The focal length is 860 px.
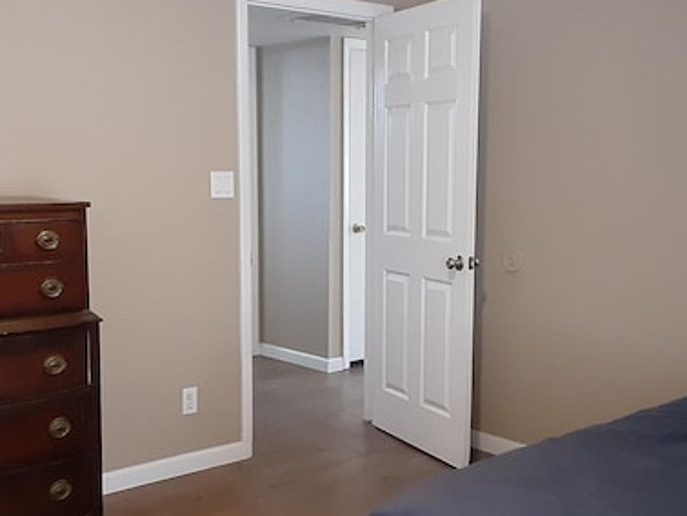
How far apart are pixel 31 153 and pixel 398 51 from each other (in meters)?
1.77

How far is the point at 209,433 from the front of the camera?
3.85 meters

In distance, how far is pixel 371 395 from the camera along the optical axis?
14.7 feet

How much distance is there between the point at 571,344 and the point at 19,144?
2.39 metres

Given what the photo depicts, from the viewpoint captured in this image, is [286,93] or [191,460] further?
[286,93]

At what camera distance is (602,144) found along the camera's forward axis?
3544 mm

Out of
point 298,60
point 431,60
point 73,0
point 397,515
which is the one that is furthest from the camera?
point 298,60

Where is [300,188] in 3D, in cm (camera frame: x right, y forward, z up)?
(-29, 588, 48)

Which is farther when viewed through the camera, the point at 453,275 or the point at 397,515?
the point at 453,275

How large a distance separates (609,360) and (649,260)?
45cm

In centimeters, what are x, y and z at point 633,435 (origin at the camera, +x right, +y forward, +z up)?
(77, 230, -47)

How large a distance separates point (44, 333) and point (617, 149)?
7.54ft

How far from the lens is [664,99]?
10.9 feet

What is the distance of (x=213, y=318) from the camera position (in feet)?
12.5

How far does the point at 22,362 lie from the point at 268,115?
12.1 feet

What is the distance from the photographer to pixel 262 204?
622 cm

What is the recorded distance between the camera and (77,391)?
2.86 meters

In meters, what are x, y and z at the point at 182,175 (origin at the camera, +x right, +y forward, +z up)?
(-0.69, 3.66, 0.35)

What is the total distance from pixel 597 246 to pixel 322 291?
2482mm

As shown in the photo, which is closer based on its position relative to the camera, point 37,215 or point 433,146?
point 37,215

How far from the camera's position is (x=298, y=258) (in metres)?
5.92

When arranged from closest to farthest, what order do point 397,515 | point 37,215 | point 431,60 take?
point 397,515 → point 37,215 → point 431,60

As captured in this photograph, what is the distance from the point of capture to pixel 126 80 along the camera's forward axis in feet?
11.4
